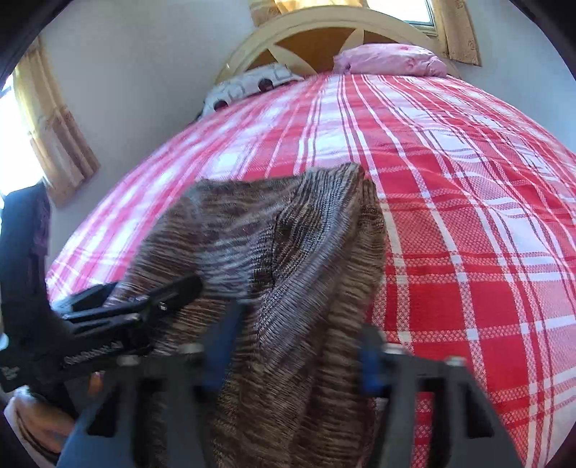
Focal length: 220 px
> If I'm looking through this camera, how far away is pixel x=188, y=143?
Approx. 594 millimeters.
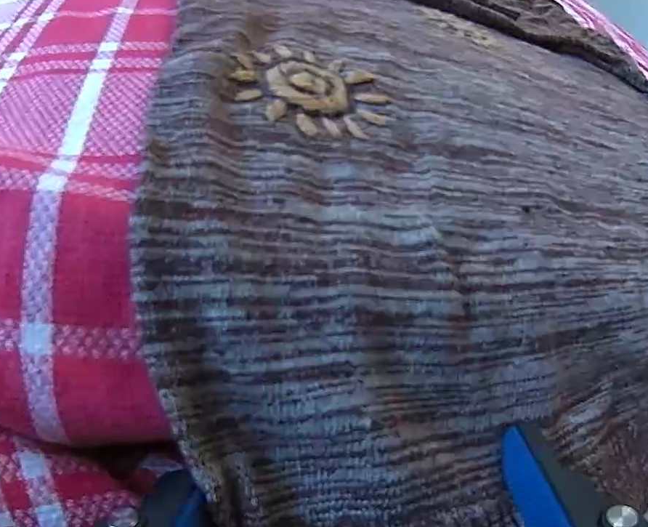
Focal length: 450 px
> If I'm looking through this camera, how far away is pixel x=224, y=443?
Approx. 89 millimeters.
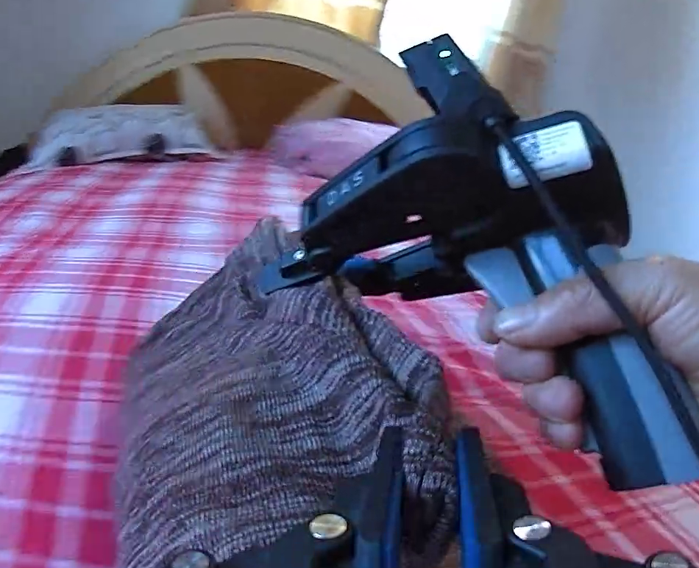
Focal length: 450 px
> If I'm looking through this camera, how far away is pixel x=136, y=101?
Approx. 1491 millimeters.
